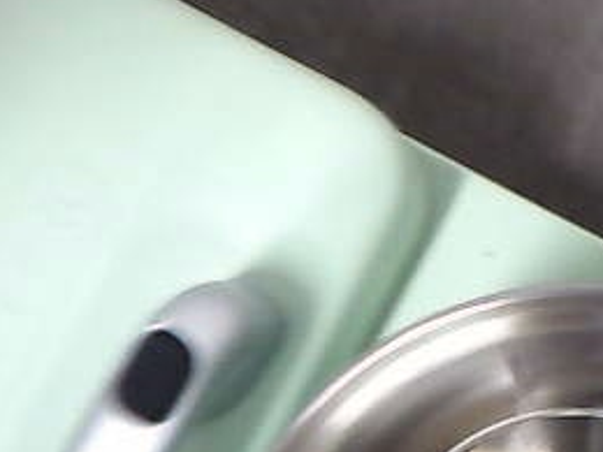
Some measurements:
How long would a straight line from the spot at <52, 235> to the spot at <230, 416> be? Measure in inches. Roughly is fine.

3 in

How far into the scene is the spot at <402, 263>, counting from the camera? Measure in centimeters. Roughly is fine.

28 cm

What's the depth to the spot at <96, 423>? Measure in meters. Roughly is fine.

0.23 m

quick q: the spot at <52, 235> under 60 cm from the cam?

yep

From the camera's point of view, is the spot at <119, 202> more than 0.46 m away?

nope

